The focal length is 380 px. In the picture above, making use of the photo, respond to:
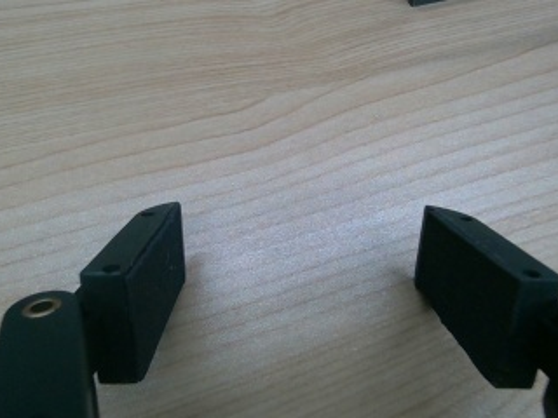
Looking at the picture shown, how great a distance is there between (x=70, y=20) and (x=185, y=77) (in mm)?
65

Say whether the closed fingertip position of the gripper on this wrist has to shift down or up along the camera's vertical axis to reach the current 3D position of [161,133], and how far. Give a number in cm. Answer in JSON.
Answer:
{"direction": "up", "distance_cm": 3.3}

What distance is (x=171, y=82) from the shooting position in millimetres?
143

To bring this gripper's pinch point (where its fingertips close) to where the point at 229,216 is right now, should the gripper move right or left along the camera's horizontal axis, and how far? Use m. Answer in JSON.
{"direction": "left", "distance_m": 0.021}

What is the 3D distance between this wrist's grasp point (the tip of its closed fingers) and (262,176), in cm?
2.3

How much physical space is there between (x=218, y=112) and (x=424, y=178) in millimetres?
75

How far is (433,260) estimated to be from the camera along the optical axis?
0.086 meters

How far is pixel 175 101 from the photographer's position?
0.138 metres

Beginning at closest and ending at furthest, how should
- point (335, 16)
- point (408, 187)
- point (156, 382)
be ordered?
point (156, 382), point (408, 187), point (335, 16)

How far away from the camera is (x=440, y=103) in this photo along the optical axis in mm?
143

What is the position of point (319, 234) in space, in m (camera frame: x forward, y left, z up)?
(0.114, -0.012, -0.008)

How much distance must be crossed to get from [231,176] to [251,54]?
0.196 ft

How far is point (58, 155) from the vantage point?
4.88 inches

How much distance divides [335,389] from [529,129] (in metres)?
0.114

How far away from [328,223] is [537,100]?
0.325 ft

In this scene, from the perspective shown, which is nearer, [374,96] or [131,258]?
[131,258]

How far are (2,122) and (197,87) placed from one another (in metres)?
0.071

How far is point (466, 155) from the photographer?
13.1 centimetres

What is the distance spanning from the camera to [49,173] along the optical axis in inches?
4.74

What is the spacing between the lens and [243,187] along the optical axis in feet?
0.397

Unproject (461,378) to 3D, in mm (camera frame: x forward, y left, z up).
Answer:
(96, -45, -43)

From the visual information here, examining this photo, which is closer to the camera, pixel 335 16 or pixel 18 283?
pixel 18 283

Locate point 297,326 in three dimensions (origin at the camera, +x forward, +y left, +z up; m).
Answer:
(0.100, -0.005, -0.031)

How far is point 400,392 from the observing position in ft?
0.307

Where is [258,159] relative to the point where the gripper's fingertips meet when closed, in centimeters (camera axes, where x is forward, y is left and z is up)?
(1.4, 1.3, 2.3)

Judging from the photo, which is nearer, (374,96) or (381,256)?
(381,256)

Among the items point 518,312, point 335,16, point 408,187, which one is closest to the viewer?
point 518,312
